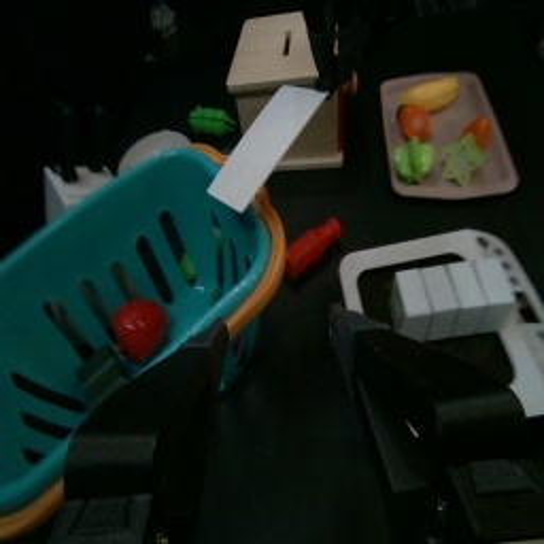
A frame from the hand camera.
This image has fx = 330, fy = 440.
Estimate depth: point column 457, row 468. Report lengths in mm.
71 millimetres
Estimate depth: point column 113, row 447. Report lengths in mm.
70 millimetres
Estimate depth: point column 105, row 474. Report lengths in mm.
69 millimetres
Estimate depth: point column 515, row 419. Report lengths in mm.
71 millimetres
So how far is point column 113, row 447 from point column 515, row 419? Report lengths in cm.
8.6 centimetres
